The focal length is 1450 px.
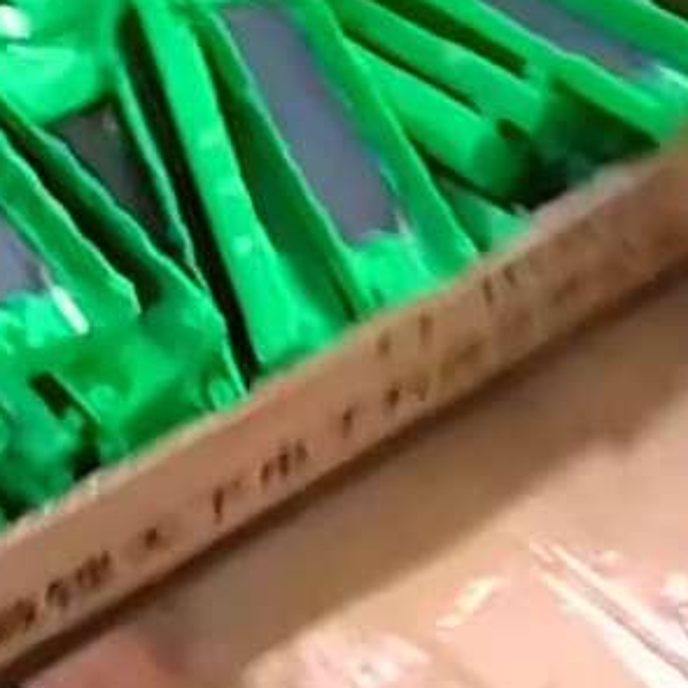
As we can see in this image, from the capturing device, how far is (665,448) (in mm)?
455

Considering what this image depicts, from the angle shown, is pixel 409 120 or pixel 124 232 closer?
pixel 124 232

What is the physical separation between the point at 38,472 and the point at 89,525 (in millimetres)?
22

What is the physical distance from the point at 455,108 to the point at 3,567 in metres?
0.187

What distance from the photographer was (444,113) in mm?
445

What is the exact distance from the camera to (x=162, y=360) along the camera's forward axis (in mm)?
403

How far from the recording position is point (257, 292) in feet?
1.313

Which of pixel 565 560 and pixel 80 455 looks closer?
pixel 80 455

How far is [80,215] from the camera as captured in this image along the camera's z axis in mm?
406

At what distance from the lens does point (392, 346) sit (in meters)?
0.411

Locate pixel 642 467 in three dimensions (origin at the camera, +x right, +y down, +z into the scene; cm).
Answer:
(9.3, 3.9, 45.3)

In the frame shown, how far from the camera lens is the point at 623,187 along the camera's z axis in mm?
426

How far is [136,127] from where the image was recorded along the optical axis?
43.5 cm

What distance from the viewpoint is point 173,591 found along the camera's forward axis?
43.8cm

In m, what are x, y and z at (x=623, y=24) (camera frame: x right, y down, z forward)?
(0.090, -0.103, 0.458)

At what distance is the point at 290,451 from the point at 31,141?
11.4 cm

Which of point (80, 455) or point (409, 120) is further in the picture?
point (409, 120)

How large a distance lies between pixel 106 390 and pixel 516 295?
12.2 centimetres

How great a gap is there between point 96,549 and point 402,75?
17.0 cm

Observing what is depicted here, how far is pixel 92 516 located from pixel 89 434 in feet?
0.085

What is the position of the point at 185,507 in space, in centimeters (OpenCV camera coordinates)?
(-4.3, 4.4, 40.6)
